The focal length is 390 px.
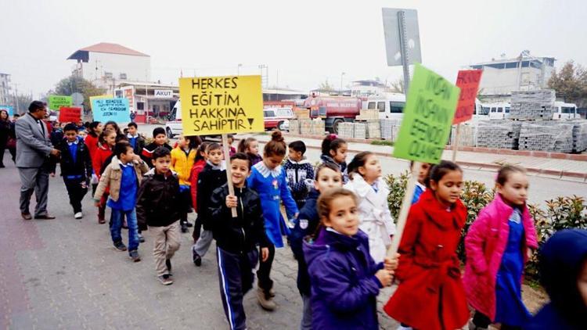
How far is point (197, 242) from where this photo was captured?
16.4 feet

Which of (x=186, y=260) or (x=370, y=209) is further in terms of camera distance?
(x=186, y=260)

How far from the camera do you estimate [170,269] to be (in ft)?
15.6

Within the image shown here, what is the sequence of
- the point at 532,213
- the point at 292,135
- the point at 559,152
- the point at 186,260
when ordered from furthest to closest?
1. the point at 292,135
2. the point at 559,152
3. the point at 186,260
4. the point at 532,213

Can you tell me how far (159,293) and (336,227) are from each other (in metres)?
2.84

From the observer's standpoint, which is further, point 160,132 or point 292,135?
point 292,135

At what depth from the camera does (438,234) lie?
2854mm

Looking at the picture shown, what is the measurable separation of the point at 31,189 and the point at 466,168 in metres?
12.7

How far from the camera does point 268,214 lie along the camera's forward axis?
4207mm

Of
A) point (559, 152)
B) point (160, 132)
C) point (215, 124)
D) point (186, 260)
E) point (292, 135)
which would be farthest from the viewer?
point (292, 135)

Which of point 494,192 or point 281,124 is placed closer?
point 494,192

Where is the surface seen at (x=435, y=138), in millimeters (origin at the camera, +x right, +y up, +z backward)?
(920, 170, -2539)

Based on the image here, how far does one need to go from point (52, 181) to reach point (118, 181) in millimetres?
7207

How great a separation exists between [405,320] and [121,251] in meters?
4.24

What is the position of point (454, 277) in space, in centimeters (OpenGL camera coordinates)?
(120, -84, -292)

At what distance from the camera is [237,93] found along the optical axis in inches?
143

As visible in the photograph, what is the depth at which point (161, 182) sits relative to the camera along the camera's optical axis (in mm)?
4637

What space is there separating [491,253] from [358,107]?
94.4 feet

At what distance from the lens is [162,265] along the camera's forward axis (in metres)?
4.55

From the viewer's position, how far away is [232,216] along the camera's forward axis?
3383 mm

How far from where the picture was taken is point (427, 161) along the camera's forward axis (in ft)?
8.14

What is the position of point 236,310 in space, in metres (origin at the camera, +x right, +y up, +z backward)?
(-0.49, -1.24, -3.36)

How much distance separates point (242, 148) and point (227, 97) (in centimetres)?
247
